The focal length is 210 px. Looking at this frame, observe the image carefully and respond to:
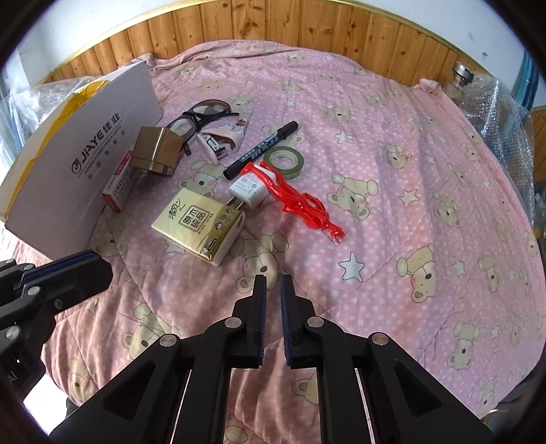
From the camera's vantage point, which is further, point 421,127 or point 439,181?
point 421,127

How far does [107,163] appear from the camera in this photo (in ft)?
0.69

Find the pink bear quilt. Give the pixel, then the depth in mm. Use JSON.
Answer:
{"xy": [409, 170], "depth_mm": 240}

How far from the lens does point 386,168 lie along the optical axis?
24.7 centimetres

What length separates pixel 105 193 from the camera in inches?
7.21

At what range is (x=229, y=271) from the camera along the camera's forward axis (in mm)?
183

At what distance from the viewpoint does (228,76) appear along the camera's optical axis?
0.40 metres

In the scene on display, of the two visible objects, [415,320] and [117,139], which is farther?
[117,139]

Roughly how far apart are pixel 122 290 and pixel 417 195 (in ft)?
1.15

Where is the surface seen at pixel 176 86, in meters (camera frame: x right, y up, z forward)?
(-0.226, 0.337, 0.387)

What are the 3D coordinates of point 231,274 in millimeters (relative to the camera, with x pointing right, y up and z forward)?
(-34, -42, 181)

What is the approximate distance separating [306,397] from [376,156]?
29.3 centimetres

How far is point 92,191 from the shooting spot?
192 millimetres

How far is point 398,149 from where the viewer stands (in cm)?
27.2

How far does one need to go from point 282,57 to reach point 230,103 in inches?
10.09

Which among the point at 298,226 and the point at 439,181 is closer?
the point at 298,226

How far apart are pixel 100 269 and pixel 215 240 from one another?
10.0 centimetres

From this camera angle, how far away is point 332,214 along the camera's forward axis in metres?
0.21
